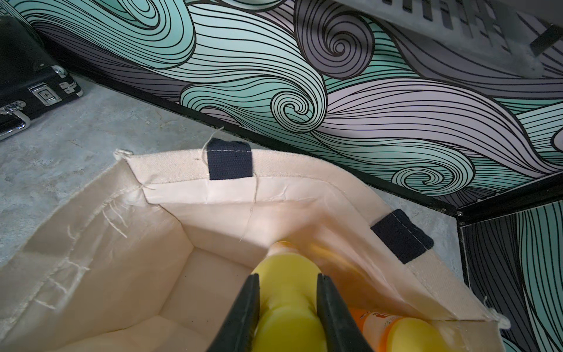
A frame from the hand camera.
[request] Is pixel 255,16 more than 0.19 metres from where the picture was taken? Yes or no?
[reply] Yes
